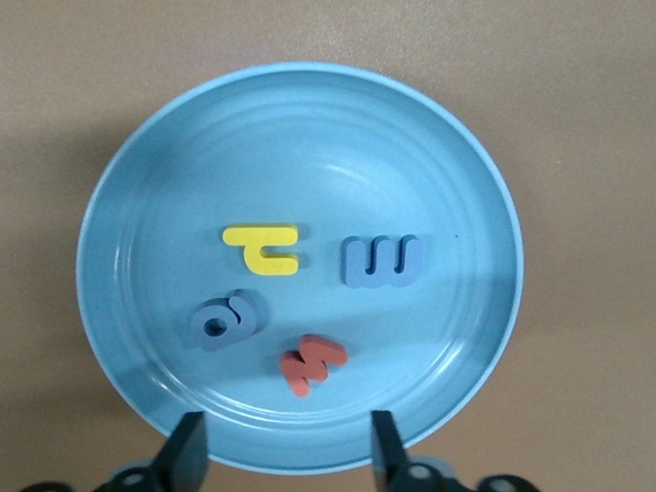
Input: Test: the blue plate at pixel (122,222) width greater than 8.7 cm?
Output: Yep
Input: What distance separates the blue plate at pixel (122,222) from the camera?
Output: 18.9 cm
